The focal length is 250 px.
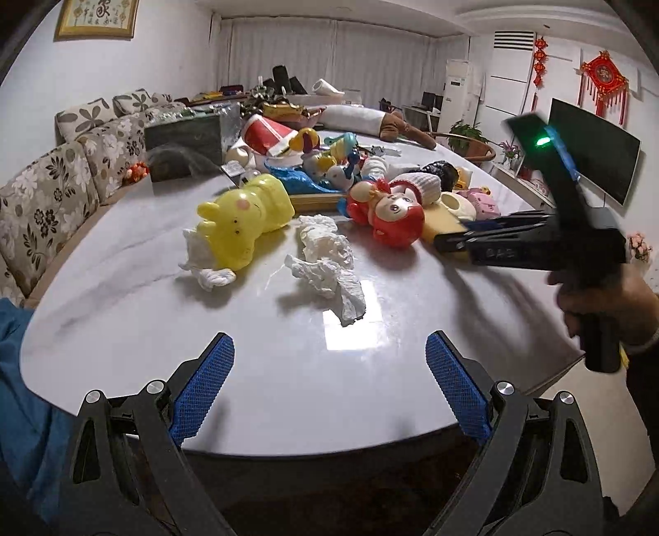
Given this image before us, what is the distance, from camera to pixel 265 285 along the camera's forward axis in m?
0.182

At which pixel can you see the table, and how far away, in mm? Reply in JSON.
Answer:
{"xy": [123, 313], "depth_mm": 143}

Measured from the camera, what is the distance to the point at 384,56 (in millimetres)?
3496

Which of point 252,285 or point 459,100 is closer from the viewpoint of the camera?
point 252,285

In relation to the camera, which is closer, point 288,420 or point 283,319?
point 288,420

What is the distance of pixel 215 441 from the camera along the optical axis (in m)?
0.095

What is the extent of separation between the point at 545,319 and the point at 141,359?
33.1cm

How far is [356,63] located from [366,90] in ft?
1.992

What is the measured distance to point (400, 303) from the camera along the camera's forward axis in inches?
7.11

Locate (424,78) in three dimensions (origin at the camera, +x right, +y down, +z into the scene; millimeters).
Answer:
(1869, -3800, 3789)

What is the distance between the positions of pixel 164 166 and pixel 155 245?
0.196 metres

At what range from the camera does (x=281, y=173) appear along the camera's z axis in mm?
286

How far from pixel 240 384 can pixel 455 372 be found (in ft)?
0.355

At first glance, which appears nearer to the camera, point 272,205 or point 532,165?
point 532,165

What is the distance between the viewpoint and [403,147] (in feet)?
1.974

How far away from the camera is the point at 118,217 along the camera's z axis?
0.808 ft

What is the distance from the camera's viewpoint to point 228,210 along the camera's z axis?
169mm

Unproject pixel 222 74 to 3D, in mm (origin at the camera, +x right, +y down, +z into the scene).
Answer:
(-1997, -3554, 3342)
